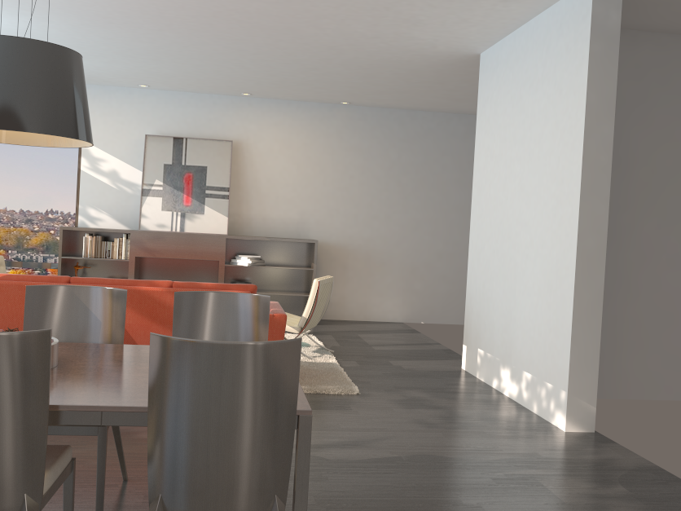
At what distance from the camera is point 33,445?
7.17 feet

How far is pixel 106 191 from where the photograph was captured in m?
10.0

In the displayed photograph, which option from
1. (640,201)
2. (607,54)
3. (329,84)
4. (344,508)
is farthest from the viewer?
(329,84)

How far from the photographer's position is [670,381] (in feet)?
20.8

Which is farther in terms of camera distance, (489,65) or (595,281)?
(489,65)

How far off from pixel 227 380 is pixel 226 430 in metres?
0.16

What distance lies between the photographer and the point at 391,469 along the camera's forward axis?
406cm

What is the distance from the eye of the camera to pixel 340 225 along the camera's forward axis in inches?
416

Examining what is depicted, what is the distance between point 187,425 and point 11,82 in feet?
4.54

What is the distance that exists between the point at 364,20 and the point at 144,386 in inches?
179

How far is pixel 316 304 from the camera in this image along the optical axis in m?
7.06

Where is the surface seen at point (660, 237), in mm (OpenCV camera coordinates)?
(2749, -155, 6266)

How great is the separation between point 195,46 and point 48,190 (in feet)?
12.5

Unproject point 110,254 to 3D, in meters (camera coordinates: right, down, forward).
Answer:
(-3.06, -0.01, 9.56)

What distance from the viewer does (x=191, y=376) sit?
2.15 meters

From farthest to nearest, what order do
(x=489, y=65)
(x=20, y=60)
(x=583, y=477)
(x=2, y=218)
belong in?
(x=2, y=218), (x=489, y=65), (x=583, y=477), (x=20, y=60)

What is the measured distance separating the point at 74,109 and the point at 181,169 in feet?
24.3

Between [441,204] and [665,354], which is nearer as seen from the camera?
[665,354]

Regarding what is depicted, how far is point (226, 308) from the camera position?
146 inches

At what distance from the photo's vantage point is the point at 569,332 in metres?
5.08

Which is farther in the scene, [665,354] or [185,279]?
[185,279]

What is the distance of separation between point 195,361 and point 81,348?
137 cm

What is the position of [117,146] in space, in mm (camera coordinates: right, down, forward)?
(-3121, -1529, 10040)
